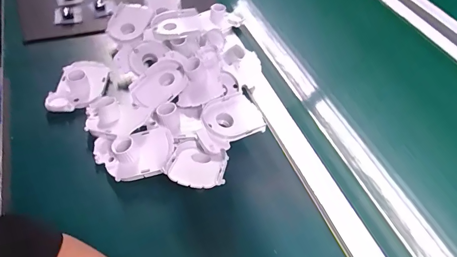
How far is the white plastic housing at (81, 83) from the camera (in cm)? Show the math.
Edges: (46, 108), (109, 67)
Real size ~ 11.0 cm
Size in the image = sqrt((109 - 46)**2 + (108 - 67)**2) = 75 px
Focal length ~ 340 px
Distance from the camera = focal length * real size / size in the image = 340 * 11.0 / 75 = 49.9 cm
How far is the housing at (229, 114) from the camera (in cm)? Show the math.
Edges: (205, 127), (257, 108)
Real size ~ 7.6 cm
Size in the image = sqrt((257 - 205)**2 + (127 - 108)**2) = 55 px
Distance from the camera = focal length * real size / size in the image = 340 * 7.6 / 55 = 47.0 cm
